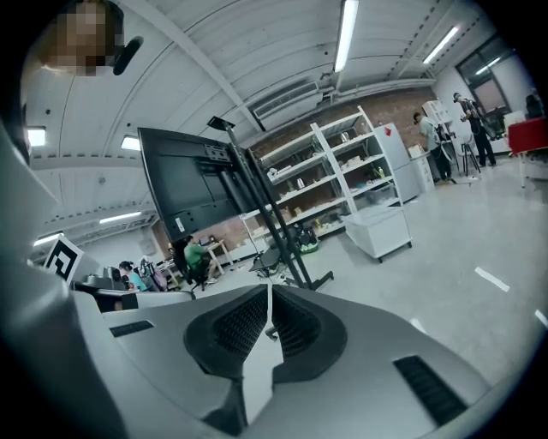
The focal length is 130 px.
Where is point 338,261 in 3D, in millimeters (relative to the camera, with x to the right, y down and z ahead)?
(858, 523, 1538)

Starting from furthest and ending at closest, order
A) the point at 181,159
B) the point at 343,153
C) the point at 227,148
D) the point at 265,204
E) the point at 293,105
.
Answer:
the point at 343,153 → the point at 293,105 → the point at 265,204 → the point at 227,148 → the point at 181,159

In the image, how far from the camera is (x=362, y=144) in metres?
2.306

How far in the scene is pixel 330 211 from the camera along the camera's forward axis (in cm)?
277.9

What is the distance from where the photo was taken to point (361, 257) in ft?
4.399

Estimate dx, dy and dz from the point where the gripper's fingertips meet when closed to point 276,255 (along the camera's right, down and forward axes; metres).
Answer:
(0.037, 0.209, 0.840)

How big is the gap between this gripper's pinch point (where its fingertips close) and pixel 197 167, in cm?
82.2

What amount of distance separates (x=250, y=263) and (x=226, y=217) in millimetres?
2495

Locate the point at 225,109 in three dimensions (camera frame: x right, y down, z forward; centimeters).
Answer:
(-81.7, -195.7, 181.7)

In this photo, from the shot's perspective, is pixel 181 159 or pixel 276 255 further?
pixel 276 255

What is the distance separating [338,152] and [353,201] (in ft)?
3.704

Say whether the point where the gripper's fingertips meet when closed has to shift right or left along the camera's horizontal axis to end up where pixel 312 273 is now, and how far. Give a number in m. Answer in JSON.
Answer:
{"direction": "right", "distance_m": 0.516}

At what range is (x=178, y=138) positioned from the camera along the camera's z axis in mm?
653

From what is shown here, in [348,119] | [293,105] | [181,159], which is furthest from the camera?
[293,105]

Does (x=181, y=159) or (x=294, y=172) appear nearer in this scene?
(x=181, y=159)

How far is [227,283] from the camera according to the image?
7.813 ft

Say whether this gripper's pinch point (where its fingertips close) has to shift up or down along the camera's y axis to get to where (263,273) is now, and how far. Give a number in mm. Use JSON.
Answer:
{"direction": "down", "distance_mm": 770}

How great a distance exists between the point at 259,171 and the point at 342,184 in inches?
66.09

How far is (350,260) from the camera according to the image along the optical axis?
1.416m

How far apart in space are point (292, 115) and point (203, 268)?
3941 millimetres

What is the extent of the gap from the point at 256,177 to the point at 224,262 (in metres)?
3.197

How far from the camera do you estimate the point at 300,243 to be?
2.180 meters

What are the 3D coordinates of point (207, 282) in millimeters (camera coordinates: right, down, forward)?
(-1493, 1438, 2688)

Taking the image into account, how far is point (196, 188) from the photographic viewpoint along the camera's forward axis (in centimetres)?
64.1

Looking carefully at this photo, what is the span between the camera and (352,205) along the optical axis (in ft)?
6.765

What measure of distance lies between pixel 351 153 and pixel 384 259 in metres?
2.390

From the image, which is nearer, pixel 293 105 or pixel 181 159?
pixel 181 159
